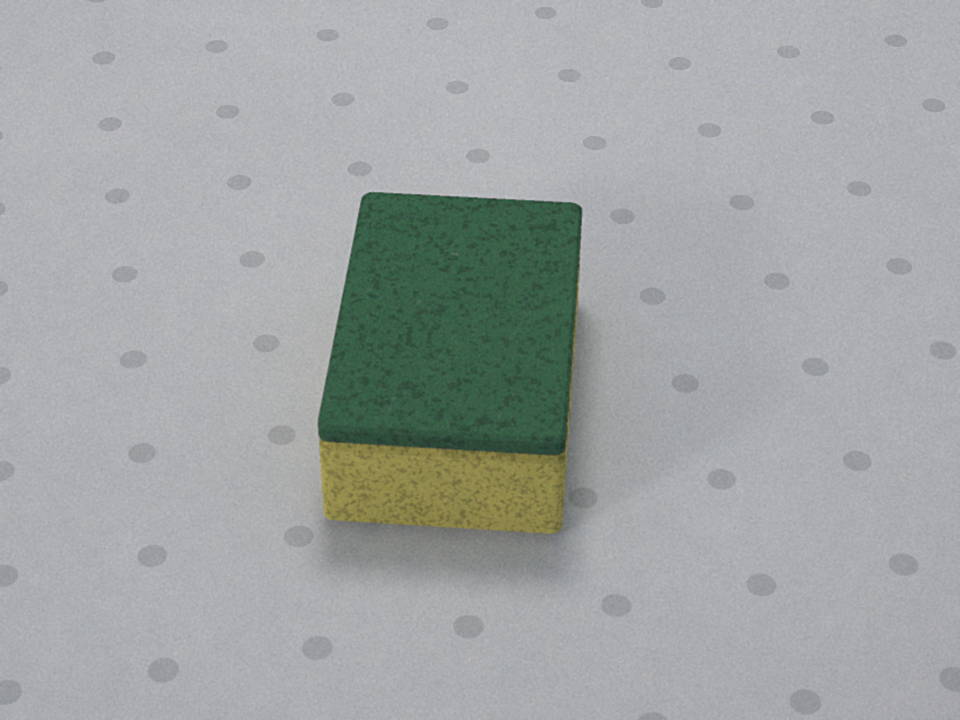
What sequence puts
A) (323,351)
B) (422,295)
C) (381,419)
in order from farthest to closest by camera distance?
(323,351) → (422,295) → (381,419)

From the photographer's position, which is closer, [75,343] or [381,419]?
[381,419]

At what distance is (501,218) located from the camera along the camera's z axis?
560 millimetres

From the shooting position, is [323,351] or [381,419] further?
[323,351]

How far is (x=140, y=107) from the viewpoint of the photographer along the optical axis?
65.4 cm

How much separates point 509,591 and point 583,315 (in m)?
0.103

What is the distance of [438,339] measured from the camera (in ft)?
1.720

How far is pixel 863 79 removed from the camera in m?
0.667

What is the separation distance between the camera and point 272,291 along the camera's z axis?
23.23 inches

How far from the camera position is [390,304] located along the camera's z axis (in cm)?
53.4

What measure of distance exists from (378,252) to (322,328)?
0.039 meters

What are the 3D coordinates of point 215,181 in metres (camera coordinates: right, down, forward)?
(-0.079, -0.053, 0.627)

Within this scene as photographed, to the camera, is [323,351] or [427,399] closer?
[427,399]

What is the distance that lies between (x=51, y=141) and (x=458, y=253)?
0.526 feet

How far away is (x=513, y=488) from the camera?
0.510 m

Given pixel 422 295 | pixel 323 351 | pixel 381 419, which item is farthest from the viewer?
pixel 323 351

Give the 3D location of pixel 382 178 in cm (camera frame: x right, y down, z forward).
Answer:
(-2.9, -5.4, 62.8)

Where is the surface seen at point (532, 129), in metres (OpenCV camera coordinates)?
(0.016, -0.071, 0.647)

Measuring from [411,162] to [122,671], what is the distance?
0.205 m

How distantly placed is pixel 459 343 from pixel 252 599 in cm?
8.1

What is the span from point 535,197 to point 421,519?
13.8 cm

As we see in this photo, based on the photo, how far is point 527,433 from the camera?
500 mm

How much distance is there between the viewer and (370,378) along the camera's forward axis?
514mm
